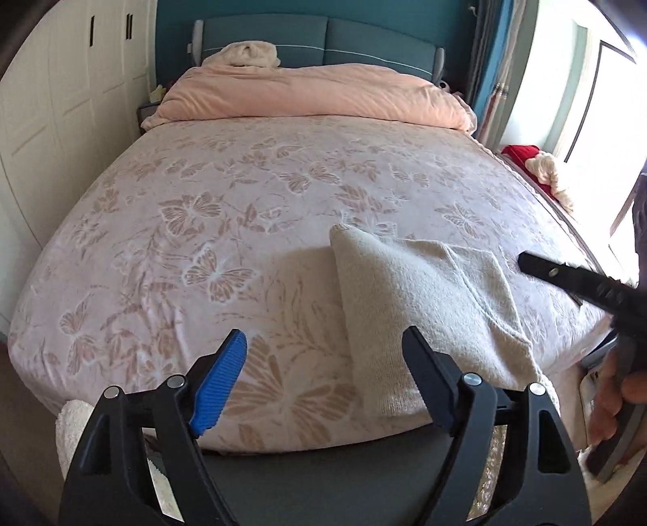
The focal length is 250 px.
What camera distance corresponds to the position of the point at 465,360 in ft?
0.702

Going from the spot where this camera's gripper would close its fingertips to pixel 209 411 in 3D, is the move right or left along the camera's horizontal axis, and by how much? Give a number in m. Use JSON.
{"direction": "left", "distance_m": 0.038}

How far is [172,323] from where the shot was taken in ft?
0.906

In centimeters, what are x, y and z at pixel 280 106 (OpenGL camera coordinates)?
(-17.3, 64.4, -87.2)

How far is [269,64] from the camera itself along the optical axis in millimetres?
1135

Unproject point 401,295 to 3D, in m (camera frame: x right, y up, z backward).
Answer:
(0.088, -0.037, -0.268)

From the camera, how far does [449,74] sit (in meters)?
1.549

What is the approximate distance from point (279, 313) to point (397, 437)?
0.227 m

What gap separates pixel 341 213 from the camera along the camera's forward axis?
477 millimetres

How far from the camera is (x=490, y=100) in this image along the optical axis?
4.684 ft

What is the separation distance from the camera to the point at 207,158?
1.917 ft

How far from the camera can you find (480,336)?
0.241 metres

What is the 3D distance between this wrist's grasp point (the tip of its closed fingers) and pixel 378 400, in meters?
0.128

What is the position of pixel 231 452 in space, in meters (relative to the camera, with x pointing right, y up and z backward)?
(-0.108, -0.224, -0.217)

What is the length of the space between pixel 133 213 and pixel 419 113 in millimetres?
1387

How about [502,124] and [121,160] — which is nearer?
[121,160]

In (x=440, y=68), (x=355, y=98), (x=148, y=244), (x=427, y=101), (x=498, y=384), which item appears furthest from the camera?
(x=440, y=68)

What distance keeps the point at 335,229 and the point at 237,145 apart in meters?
0.503

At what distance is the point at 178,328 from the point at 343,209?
364 mm

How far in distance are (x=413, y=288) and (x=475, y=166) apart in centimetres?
92.2

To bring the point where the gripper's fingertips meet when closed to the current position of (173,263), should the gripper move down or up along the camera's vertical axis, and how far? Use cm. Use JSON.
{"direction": "up", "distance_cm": 3.4}

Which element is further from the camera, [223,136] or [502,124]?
[502,124]

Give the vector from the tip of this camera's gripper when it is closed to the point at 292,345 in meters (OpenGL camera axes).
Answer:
(-0.037, -0.064, -0.156)

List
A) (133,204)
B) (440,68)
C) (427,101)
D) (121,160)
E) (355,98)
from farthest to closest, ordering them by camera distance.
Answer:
(440,68) > (427,101) > (355,98) > (121,160) > (133,204)

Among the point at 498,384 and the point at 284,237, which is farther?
the point at 284,237

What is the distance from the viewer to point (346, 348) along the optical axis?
0.957ft

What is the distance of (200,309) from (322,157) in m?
0.524
